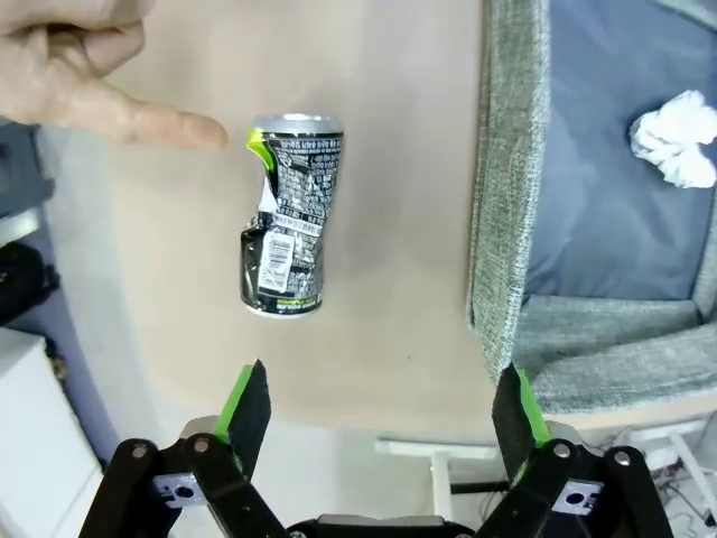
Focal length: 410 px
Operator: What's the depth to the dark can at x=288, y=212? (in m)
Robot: 0.21
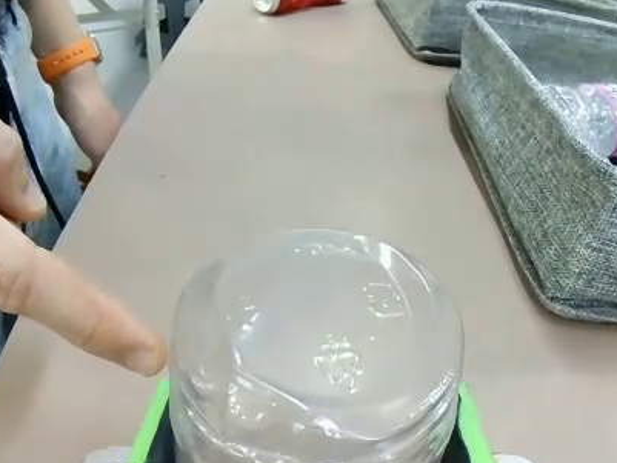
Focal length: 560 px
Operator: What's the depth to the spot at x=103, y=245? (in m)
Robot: 0.29
